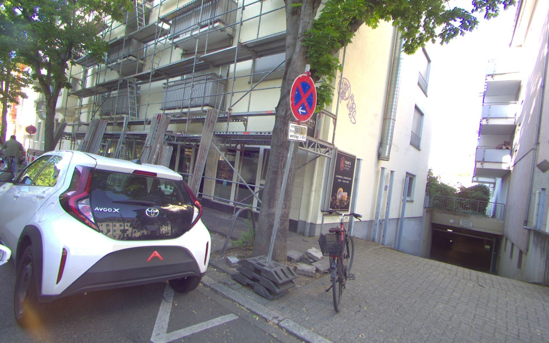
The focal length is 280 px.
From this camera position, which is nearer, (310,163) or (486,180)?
(310,163)

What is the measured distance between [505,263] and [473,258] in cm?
1070

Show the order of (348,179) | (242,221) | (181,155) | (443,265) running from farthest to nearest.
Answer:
(443,265) → (181,155) → (242,221) → (348,179)

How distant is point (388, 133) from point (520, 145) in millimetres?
10457

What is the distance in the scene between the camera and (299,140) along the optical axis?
149 inches

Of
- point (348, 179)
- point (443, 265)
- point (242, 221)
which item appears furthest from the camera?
point (443, 265)

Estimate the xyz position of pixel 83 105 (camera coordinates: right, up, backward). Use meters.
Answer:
(-13.35, 4.91, -19.57)

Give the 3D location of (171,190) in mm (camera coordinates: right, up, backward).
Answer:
(-1191, -126, -3229)

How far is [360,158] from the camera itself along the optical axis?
9046 millimetres

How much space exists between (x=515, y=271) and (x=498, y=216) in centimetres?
1137

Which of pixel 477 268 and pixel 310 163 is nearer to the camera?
pixel 310 163

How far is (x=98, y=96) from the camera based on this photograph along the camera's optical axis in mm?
18293

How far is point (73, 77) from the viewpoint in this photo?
1832 centimetres

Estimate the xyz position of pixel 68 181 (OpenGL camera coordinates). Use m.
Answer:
(-1.90, -0.02, -2.58)

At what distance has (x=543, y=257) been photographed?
846 cm

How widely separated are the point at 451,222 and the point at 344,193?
51.0 feet

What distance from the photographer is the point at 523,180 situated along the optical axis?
13.1m

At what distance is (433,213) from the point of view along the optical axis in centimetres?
1988

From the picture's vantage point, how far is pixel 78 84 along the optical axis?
20927mm

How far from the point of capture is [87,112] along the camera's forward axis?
1927 centimetres

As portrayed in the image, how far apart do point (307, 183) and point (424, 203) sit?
1197 cm

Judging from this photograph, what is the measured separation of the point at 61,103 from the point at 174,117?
15.7 m

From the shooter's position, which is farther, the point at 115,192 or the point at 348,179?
the point at 348,179
